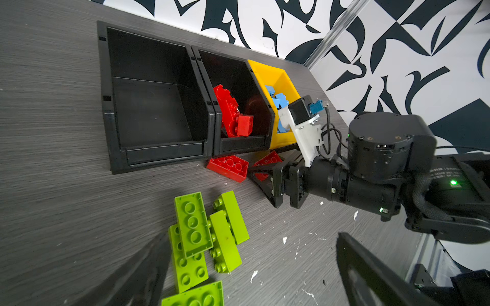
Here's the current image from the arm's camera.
Pretend the robot grabs the studs-up brick at 189,268 and brings it to the yellow container at 273,77. Does the gripper carry it left or right in the frame?
right
To bring the lime green brick at 227,204 over to the studs-up brick at 189,268, does the robot need to move it down or up in the image?
down
Against the studs-up brick at 189,268 as a reference, what is the depth of the red lego at 230,166 relative to the camera? Answer farther or closer.
farther
Could you work out how the red lego at 230,166 must move to reach the yellow container at 273,77, in terms of the camera's left/right, up/down and forward/back? I need it in cm. Use signs: + is right and up and forward.
+9.0, +19.6, +15.7
Answer farther or closer: relative to the camera, which way must the yellow container at 273,77 move to reach the lime green brick at 227,204?
closer
